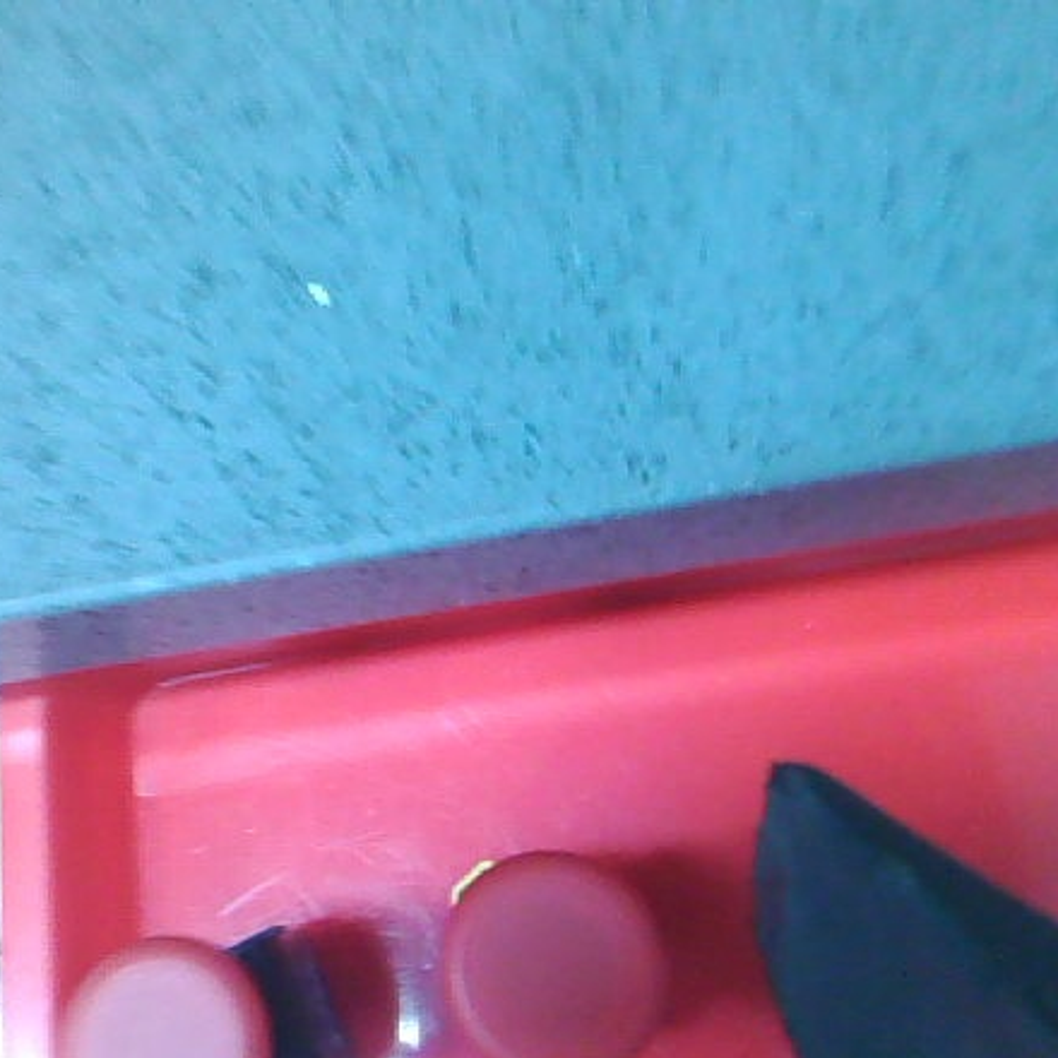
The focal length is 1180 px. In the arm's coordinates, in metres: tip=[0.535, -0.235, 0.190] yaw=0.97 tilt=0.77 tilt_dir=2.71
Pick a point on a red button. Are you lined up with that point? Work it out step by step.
Red button: at (551, 948)
Where the gripper would land if it went straight down: (475, 941)
Offset right in the picture: about 0.013 m
Offset up in the picture: about -0.001 m
Picture right, in the arm's axes = (cos(yaw), sin(yaw)) = (cos(0.97), sin(0.97)) = (0.565, 0.825)
Picture up, in the arm's axes = (-sin(yaw), cos(yaw)) = (-0.825, 0.565)
Move = offset right * picture right + offset up * picture up = 0.013 * (0.565, 0.825) + (-0.001) * (-0.825, 0.565) = (0.008, 0.010) m
Goal = tip + move = (0.535, -0.235) + (0.008, 0.010) = (0.543, -0.225) m
Length of the move = sqrt(0.008^2 + 0.010^2) = 0.013 m
Lined up (within 0.02 m)? 0.013 < 0.02, so yes
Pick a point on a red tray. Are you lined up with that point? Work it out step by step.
Red tray: at (316, 780)
Where the gripper would land if it went straight down: (475, 941)
Offset right in the picture: about -0.042 m
Offset up in the picture: about 0.042 m
Picture right, in the arm's axes = (cos(yaw), sin(yaw)) = (cos(0.97), sin(0.97)) = (0.565, 0.825)
Picture up, in the arm's axes = (-sin(yaw), cos(yaw)) = (-0.825, 0.565)
Move = offset right * picture right + offset up * picture up = -0.042 * (0.565, 0.825) + 0.042 * (-0.825, 0.565) = (-0.058, -0.011) m
Goal = tip + move = (0.535, -0.235) + (-0.058, -0.011) = (0.477, -0.246) m
Length of the move = sqrt((-0.058)^2 + (-0.011)^2) = 0.059 m
Lined up (within 0.02 m)? 0.059 >= 0.02, so no
